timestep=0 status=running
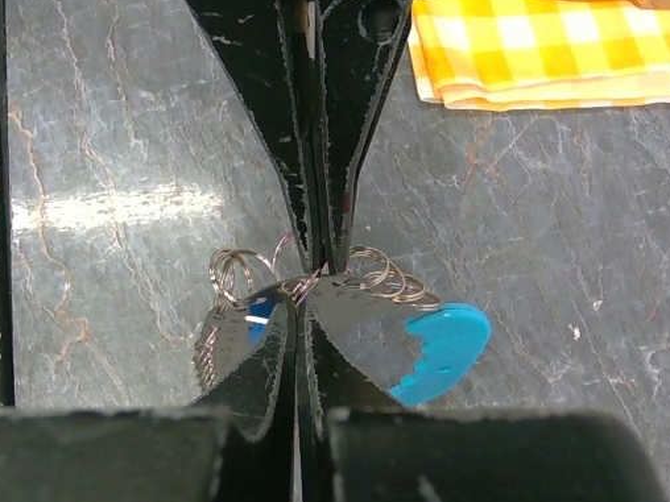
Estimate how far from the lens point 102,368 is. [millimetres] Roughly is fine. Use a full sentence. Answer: The distance between the lens and point 102,368 is 291 mm.
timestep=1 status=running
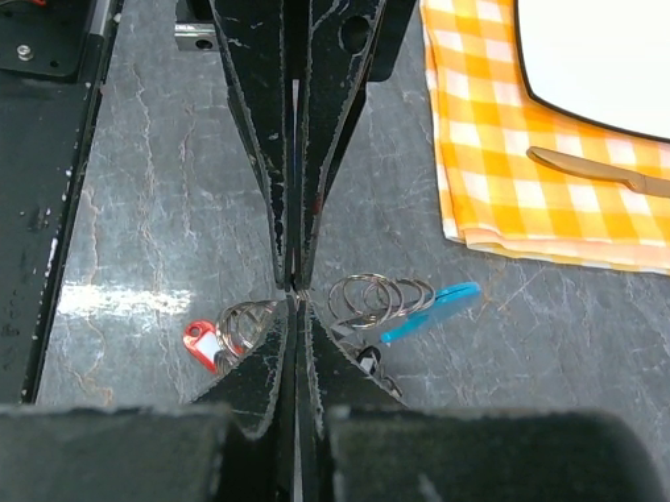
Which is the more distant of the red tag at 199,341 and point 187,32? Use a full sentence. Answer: Between the red tag at 199,341 and point 187,32, the one lying at greater depth is the red tag at 199,341.
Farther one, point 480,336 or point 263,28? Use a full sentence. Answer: Checking point 480,336 against point 263,28, the farther from the camera turns out to be point 480,336.
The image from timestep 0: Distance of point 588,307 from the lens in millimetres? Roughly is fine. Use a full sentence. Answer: The depth of point 588,307 is 353 mm.
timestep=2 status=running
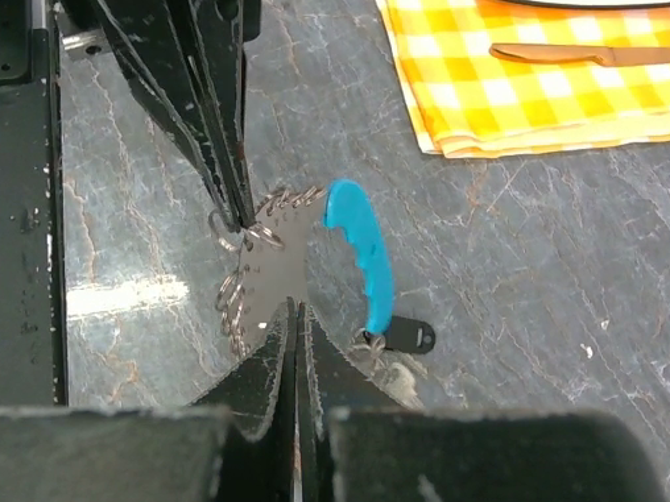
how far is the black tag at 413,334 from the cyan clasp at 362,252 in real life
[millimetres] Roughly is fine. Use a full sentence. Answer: The segment joining the cyan clasp at 362,252 and the black tag at 413,334 has a length of 89 mm.
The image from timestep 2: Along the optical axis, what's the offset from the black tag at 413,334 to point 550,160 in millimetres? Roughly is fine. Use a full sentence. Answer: How much farther point 550,160 is than the black tag at 413,334 from the camera: 66 mm.
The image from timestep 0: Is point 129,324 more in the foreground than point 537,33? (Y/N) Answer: Y
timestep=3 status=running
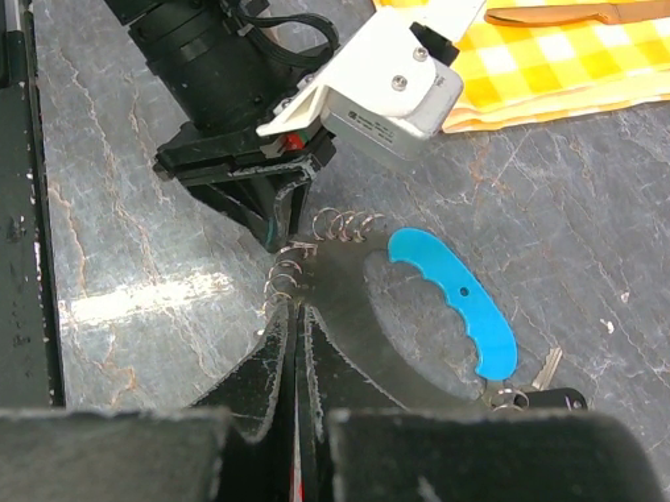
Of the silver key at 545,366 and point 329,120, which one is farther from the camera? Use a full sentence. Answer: As for point 329,120 and the silver key at 545,366, the farther away is the silver key at 545,366.
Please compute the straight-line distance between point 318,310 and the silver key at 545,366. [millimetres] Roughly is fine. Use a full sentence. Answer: In the real scene, point 318,310 and the silver key at 545,366 are separated by 150 mm, point to point.
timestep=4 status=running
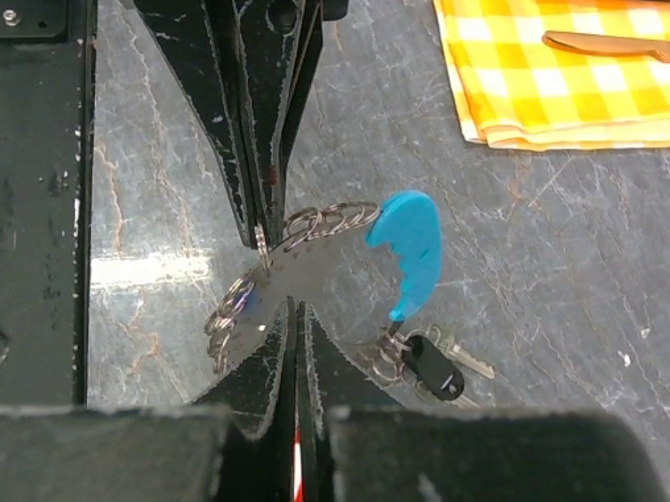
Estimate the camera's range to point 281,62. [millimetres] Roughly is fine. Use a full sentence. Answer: The distance from the camera to point 281,62 is 132 mm.
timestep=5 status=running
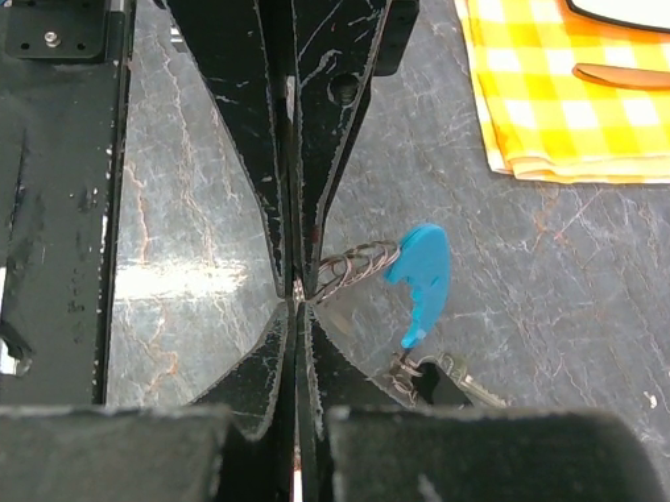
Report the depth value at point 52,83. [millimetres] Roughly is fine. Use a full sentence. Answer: The estimated depth of point 52,83 from the camera is 362 mm.
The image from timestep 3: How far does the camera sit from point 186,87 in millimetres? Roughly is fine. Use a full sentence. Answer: The distance from the camera to point 186,87 is 226 mm.
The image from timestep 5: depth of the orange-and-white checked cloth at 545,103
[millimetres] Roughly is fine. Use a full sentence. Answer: The range from the camera to the orange-and-white checked cloth at 545,103 is 404 mm.
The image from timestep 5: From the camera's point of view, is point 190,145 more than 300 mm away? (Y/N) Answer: Y
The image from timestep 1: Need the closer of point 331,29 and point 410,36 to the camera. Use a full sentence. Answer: Between point 331,29 and point 410,36, the lens is nearest to point 331,29.
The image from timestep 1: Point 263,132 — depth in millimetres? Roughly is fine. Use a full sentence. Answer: Point 263,132 appears at a camera distance of 138 mm.
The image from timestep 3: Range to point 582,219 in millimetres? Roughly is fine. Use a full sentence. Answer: Relative to the camera, point 582,219 sits at a depth of 375 mm.
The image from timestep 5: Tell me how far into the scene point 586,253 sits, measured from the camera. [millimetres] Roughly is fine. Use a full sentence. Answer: Point 586,253 lies at roughly 376 mm from the camera.
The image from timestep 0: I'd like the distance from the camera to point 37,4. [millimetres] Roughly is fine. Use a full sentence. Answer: The scene depth at point 37,4 is 317 mm.
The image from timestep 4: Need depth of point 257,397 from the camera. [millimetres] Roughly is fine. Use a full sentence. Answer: The scene depth at point 257,397 is 85 mm.
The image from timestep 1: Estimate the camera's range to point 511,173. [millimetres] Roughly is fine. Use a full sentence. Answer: The range from the camera to point 511,173 is 433 mm.
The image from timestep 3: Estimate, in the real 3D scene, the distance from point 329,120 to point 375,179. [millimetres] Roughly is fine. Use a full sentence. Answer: The distance of point 329,120 from point 375,179 is about 156 mm.
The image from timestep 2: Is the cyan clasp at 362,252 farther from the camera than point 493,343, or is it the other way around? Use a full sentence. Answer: Given the cyan clasp at 362,252 and point 493,343, the farther one from the lens is point 493,343.
